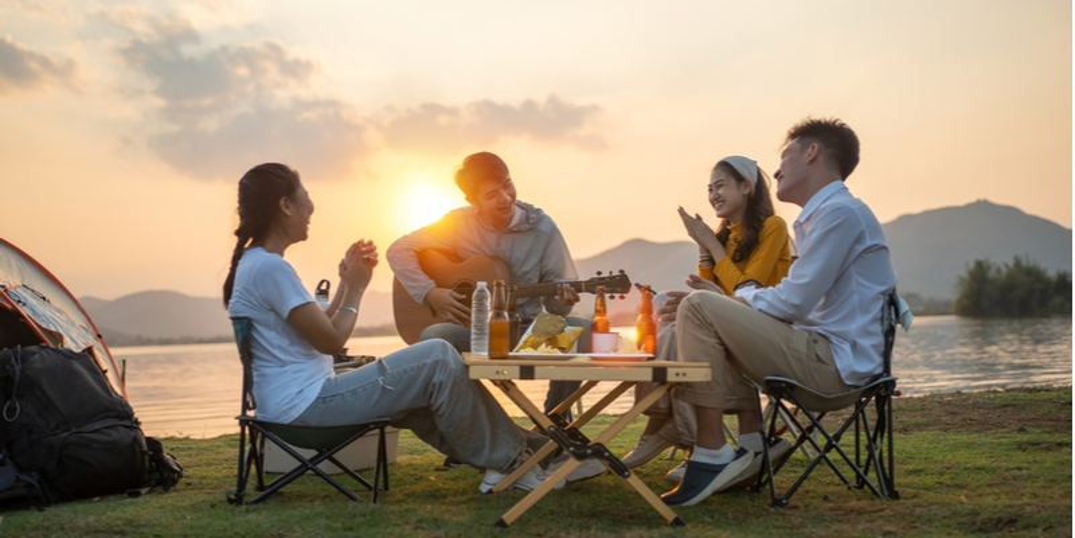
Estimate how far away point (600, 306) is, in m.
3.432
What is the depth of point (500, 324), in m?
2.930
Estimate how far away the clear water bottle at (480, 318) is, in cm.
337.9
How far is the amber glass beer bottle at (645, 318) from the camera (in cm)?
329.7
